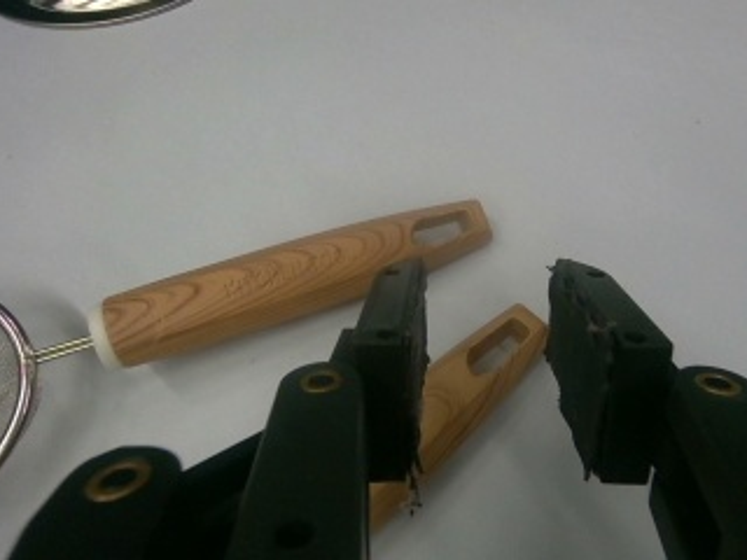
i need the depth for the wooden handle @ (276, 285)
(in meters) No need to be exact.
0.15 meters
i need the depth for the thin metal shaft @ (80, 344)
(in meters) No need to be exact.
0.14 meters
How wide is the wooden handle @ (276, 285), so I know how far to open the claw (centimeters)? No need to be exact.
2 centimeters
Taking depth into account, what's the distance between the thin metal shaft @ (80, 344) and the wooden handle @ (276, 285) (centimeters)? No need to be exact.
5 centimeters
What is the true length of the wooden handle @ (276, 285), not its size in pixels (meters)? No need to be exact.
0.12 meters
